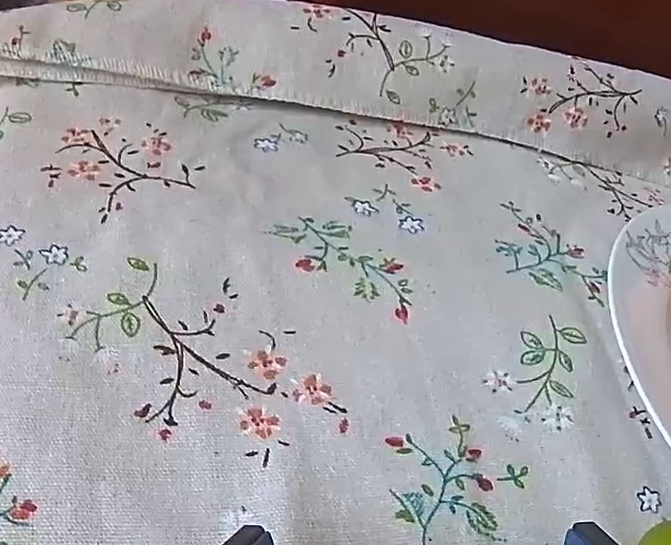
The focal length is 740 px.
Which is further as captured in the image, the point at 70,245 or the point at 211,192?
the point at 211,192

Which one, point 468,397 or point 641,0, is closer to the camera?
point 468,397

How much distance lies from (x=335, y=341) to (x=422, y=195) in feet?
0.283

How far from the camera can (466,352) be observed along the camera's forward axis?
0.766 ft

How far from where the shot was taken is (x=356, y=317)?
0.233m

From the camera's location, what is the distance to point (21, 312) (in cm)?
20.5

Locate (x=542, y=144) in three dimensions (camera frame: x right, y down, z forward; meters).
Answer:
(0.095, -0.061, 0.330)

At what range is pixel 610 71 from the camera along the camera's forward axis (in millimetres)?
326

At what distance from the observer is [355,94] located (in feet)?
1.007

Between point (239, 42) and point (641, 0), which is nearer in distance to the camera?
point (239, 42)

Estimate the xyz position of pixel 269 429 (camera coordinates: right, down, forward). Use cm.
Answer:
(-1.8, 4.3, 20.0)

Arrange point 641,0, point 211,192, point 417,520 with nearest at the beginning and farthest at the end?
point 417,520 < point 211,192 < point 641,0

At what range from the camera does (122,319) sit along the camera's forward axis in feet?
0.697

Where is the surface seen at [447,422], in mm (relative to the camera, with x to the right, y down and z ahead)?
(33, 44, 213)

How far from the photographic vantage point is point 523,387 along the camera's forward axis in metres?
0.228

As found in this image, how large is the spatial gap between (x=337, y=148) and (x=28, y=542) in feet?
0.636

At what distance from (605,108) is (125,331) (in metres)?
0.238

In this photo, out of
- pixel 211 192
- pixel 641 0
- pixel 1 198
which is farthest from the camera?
pixel 641 0

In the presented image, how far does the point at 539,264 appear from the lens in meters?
0.270

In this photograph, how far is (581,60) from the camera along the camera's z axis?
12.83 inches

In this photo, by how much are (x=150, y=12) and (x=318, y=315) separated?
0.158 metres

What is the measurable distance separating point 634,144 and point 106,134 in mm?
241

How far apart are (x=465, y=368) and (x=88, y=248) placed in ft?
0.414
